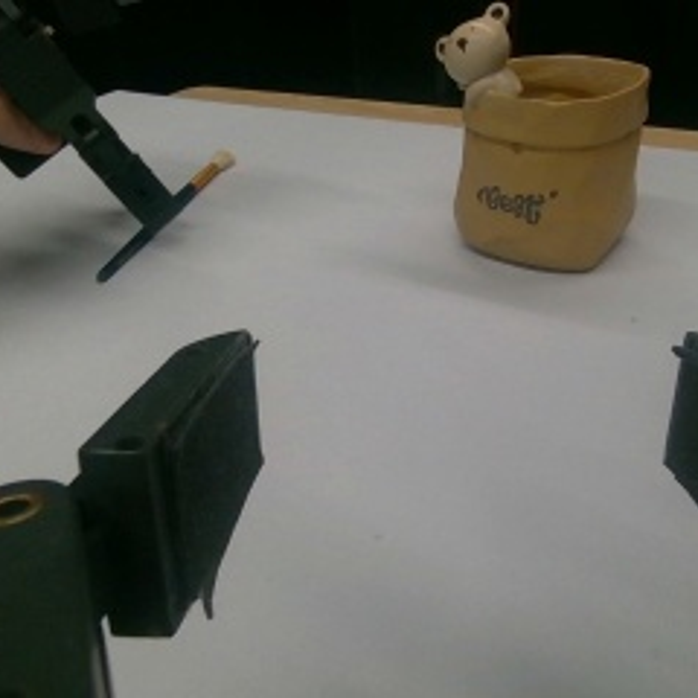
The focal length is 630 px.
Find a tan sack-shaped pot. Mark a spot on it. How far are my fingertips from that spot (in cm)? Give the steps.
Where the fingertips would meet: pixel (458, 385), depth ≈ 11.2 cm
Tan sack-shaped pot: pixel (545, 202), depth ≈ 26.5 cm
Forward = object depth - fingertip depth = 26.5 - 11.2 = 15.3 cm
Right of the fingertips ≈ 4.8 cm
Down from the fingertips ≈ -6.8 cm
Distance = √(forward² + right² + down²) = √(15.3² + 4.8² + (-6.8)²) = 17.4 cm
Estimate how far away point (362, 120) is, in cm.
49.6
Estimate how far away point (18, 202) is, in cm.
42.6
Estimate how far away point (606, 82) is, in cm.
28.6
